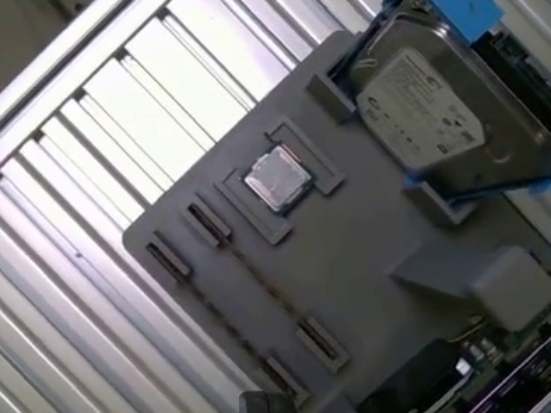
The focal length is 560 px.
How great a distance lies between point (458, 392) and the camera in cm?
30.3

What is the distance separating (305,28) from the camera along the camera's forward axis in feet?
1.259

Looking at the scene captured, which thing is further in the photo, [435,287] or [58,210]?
[58,210]

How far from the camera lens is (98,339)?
1.190ft

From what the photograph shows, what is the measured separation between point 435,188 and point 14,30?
1045mm

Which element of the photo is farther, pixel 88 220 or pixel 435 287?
pixel 88 220

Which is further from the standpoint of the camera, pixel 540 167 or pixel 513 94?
pixel 540 167

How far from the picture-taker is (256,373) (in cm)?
36.5

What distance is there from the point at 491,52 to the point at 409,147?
0.113 meters

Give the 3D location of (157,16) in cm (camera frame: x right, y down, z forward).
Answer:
(-8.1, -12.9, 37.6)

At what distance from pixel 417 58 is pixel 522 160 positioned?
66mm

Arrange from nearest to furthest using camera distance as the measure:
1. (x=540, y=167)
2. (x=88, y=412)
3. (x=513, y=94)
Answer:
(x=513, y=94) < (x=540, y=167) < (x=88, y=412)

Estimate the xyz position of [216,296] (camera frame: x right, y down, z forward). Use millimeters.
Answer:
(-40, 60, 363)

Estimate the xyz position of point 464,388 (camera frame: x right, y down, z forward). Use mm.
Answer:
(102, 99, 303)

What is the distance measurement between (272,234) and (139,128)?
4.53 inches

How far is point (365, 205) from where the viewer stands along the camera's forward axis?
0.376 meters

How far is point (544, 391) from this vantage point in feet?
1.117

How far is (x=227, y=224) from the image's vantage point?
0.364m

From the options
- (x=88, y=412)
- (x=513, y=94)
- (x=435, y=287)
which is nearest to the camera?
(x=513, y=94)

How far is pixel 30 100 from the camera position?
0.368m

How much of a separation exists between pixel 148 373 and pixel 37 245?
0.115 m

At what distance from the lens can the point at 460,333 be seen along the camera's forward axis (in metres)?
0.349

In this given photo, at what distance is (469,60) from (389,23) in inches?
1.73
